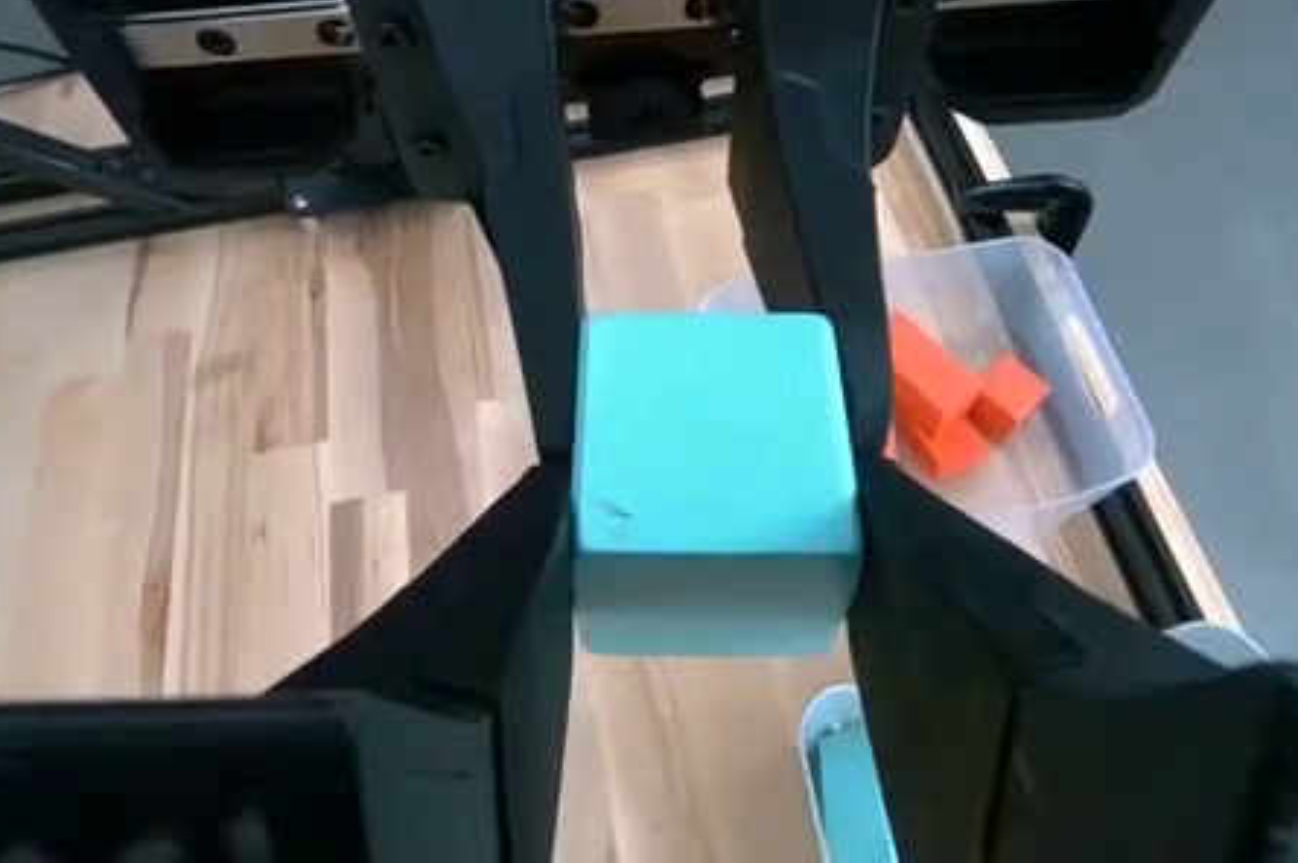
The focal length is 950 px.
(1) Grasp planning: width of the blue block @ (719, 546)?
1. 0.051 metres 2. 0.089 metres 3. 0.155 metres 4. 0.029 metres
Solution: 4
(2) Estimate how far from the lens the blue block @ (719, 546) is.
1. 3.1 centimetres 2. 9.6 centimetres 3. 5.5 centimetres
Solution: 2
